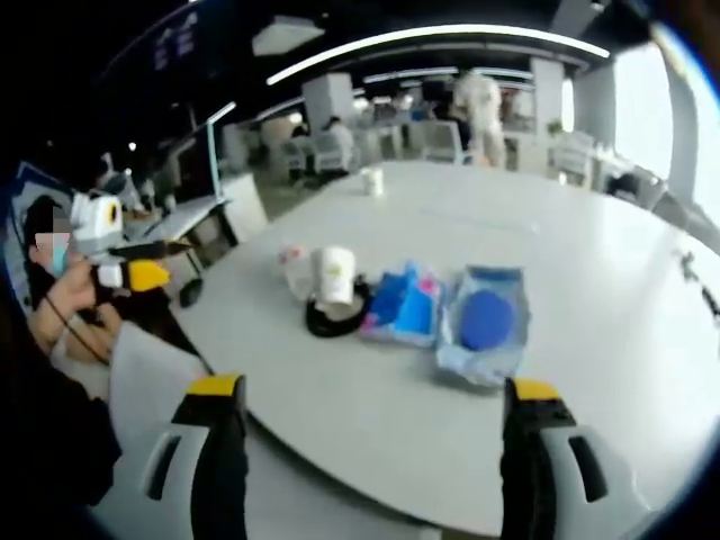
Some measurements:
- Find the distance between point <405, 204> and the camera. Give it in centimeters. Tell me briefly.
- Roughly 66.7 centimetres.
- which is deeper point <242, 275> or point <357, 308>
Tell me briefly.
- It would be point <242, 275>.
- What's the 3D distance point <250, 143> to point <235, 339> in centimeters? Tell me briefly.
- Estimated: 516.3 centimetres.
- What is the distance between the camera and point <250, 143> in centimeters? Tell me briefly.
- Somewhere near 399.9 centimetres.
